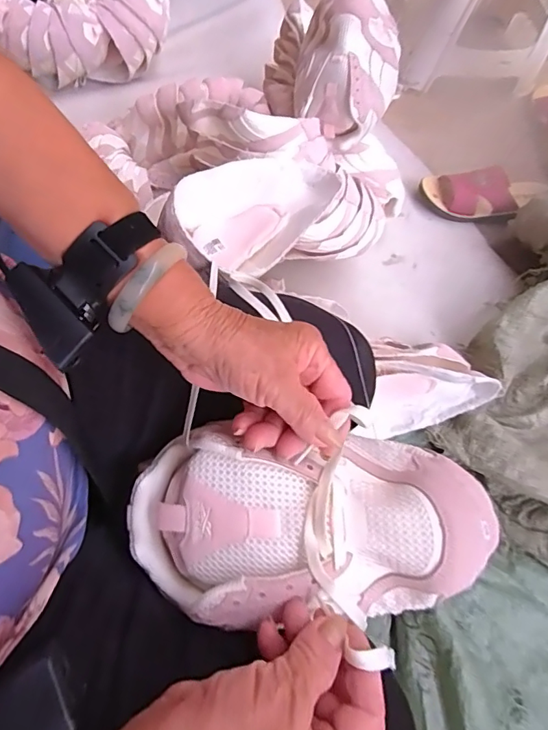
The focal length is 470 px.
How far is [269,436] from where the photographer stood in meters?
0.313

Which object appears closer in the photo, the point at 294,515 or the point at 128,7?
the point at 294,515

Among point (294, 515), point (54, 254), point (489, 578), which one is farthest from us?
point (489, 578)

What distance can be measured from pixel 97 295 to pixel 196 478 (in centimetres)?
13.5

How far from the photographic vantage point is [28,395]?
0.276 m

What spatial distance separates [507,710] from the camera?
68.8cm

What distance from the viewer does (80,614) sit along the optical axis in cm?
32.0

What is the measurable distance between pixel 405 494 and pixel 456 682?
1.384 ft

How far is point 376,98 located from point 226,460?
0.573 m

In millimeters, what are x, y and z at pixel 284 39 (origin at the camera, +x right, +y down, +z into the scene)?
(14, -586, 760)

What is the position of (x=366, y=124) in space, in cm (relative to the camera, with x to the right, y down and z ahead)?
(12.8, -36.3, 67.6)

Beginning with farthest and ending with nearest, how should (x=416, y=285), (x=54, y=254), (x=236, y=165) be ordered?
(x=416, y=285)
(x=236, y=165)
(x=54, y=254)

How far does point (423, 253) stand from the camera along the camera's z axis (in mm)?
865

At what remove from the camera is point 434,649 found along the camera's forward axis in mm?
663

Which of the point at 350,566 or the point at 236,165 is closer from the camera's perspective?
the point at 350,566

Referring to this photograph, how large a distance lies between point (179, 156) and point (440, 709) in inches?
31.89

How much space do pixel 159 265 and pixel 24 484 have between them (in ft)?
0.485

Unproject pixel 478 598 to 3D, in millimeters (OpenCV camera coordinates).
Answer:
(238, 273, 727)

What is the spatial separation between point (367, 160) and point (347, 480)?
59.8 centimetres

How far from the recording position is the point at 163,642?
12.66 inches

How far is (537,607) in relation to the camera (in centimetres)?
72.9

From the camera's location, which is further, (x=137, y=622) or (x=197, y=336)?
(x=137, y=622)

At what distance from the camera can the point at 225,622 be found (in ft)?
1.024
